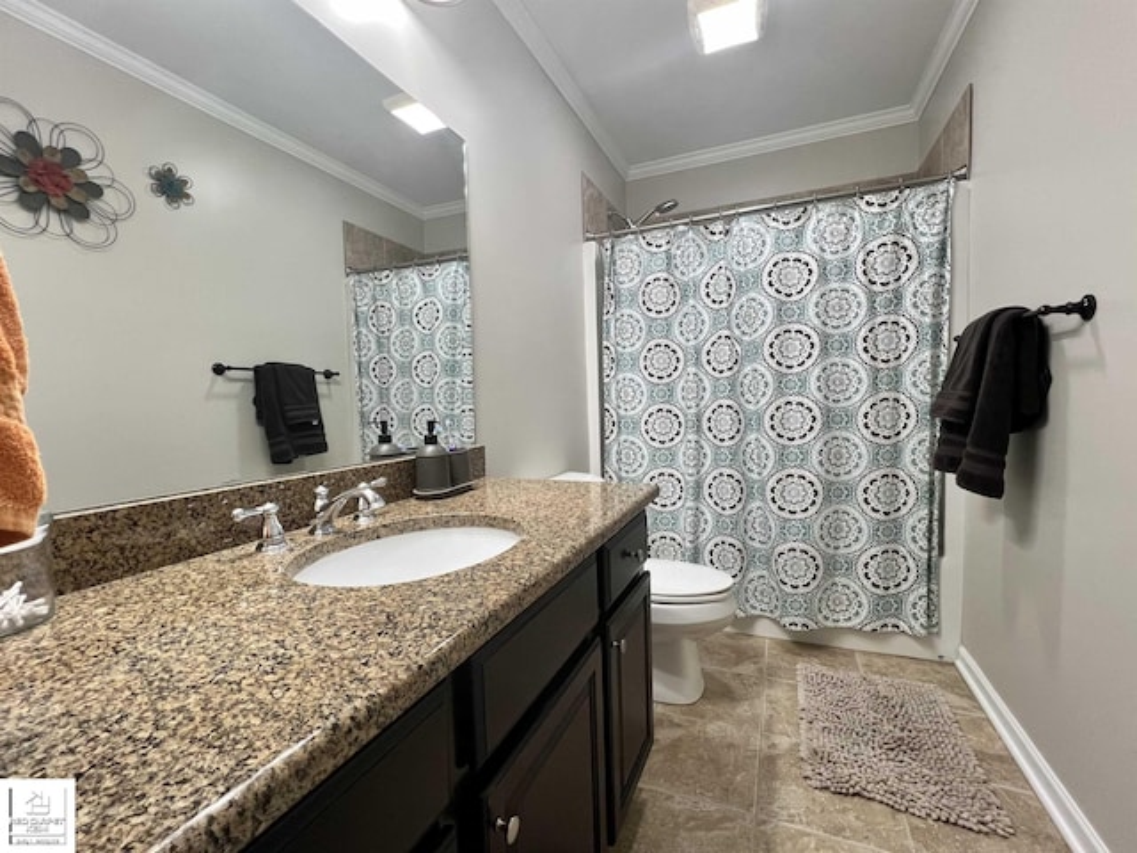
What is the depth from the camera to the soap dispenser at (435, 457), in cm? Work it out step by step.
Edge pixels: (433, 420), (432, 493)
Actual size across the line of sight ≈ 18.8 cm
Size in pixels = √((433 - 432)² + (493 - 420)²) = 73 px
Focal length ≈ 490 px
Distance from the camera = focal length × actual size / size in pixels = 490 × 18.8 / 73 = 126.2 cm
